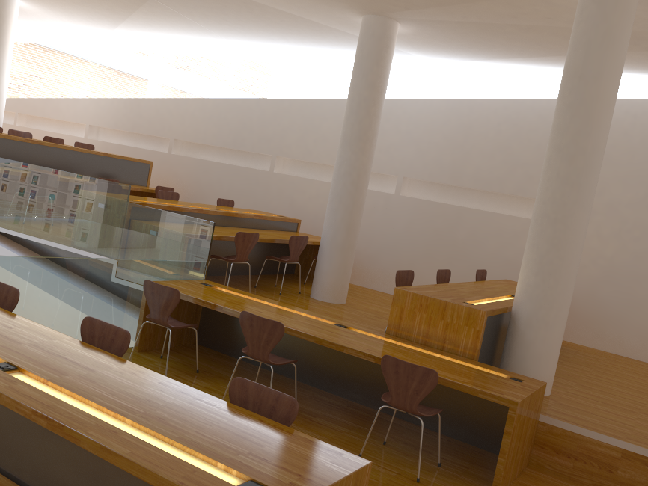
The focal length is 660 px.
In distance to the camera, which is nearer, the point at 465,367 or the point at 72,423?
the point at 72,423

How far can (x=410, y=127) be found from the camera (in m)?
9.18

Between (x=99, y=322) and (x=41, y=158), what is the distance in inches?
239

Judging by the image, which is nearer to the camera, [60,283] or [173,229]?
[60,283]

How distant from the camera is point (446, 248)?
29.1 ft

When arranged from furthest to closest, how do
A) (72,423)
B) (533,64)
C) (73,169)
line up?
(73,169), (533,64), (72,423)

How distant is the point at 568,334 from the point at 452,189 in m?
2.44

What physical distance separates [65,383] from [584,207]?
12.7 ft

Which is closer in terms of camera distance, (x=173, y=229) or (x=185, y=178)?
(x=173, y=229)

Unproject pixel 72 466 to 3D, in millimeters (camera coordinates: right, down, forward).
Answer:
(-923, 822, 2441)

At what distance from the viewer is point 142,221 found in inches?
259

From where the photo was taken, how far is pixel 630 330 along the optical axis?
7.68 metres

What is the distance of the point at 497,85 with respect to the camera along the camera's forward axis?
8699 mm

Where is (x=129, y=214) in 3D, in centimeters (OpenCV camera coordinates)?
(-194, -29, 666)

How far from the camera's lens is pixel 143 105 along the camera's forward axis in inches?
467

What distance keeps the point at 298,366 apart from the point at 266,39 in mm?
5869

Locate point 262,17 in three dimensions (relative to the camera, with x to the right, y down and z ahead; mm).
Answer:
(-815, -2982, 8818)

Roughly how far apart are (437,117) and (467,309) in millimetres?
4632

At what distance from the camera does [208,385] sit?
16.7ft

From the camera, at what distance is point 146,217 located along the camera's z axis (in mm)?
6559

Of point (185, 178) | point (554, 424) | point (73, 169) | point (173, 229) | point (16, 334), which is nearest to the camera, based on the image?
point (16, 334)

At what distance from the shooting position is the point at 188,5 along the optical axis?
29.7 feet

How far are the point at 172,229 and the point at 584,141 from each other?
376cm
